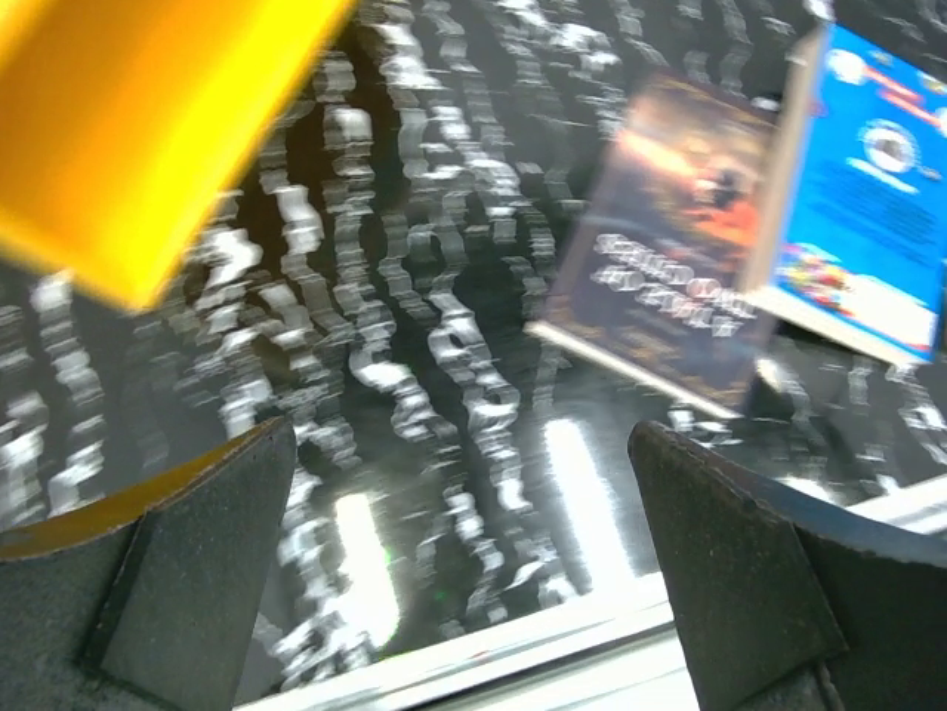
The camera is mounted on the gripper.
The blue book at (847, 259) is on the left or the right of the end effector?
Right
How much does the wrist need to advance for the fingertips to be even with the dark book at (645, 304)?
About 18.7 cm
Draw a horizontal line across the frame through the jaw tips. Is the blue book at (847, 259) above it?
Yes
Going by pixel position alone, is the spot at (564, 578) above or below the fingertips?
Below
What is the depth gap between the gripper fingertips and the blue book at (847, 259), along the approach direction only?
About 20.1 cm
